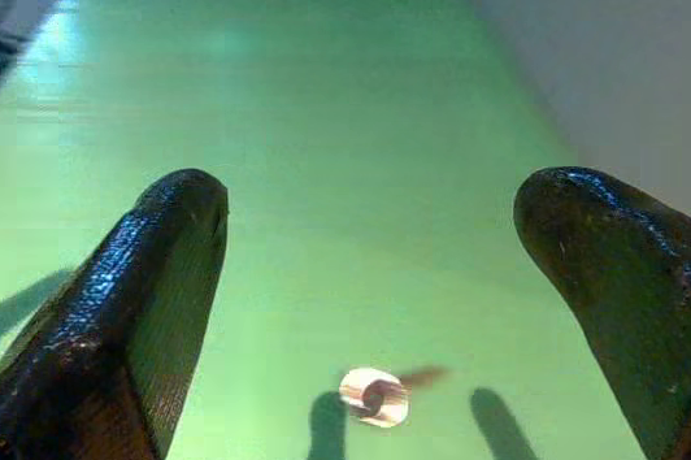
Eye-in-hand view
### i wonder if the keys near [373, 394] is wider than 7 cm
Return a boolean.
false

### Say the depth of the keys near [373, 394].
24.2 cm

